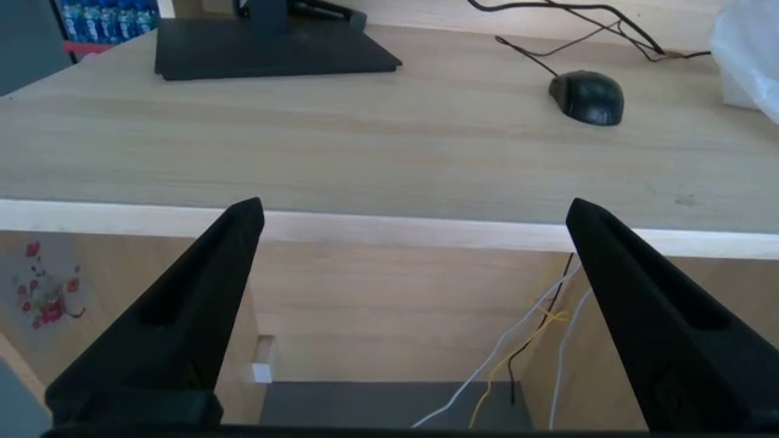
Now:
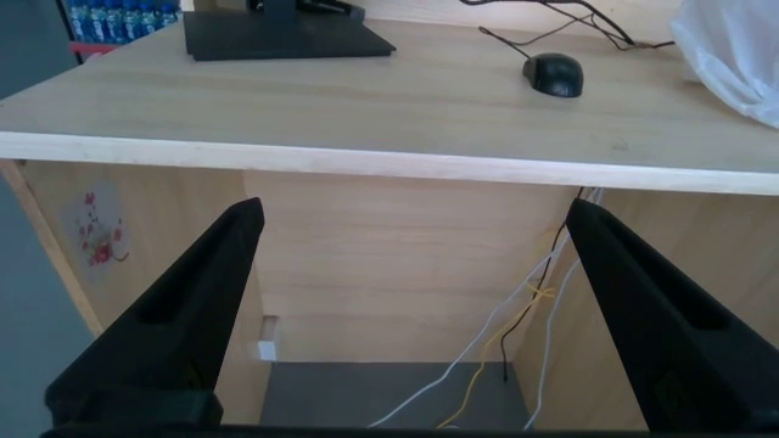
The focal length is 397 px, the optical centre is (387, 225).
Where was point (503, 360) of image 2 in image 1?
[510, 380]
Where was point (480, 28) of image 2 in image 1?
[496, 37]
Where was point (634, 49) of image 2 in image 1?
[665, 60]
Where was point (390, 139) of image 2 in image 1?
[397, 182]
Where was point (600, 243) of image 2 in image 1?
on the gripper
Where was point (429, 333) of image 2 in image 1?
[433, 353]
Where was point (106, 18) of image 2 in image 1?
[100, 17]
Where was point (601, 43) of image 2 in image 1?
[629, 52]
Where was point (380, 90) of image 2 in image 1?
[386, 114]
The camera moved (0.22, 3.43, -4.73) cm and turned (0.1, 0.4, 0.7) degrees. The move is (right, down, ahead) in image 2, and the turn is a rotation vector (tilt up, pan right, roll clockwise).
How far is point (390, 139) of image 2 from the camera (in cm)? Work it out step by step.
In image 1: (397, 182)
Lens distortion: small
With the camera's turn undone = (397, 182) rotated by (-0.1, -0.4, -0.7) degrees = (394, 183)
Disparity in y = 183 - 139 = 44 px
Pixels from centre = 183 - 225 = -42 px
Depth = (focal length * move down - pixels from centre * move ahead) / disparity = (397 * 3.43 - (-42) * (-4.73)) / 44 = (1361.71 - 198.66) / 44 = 1163.05 / 44 = 26.4 cm
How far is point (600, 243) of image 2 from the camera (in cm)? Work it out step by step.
In image 1: it moves with the camera, so can't triangulate
Estimated depth: about 11.1 cm
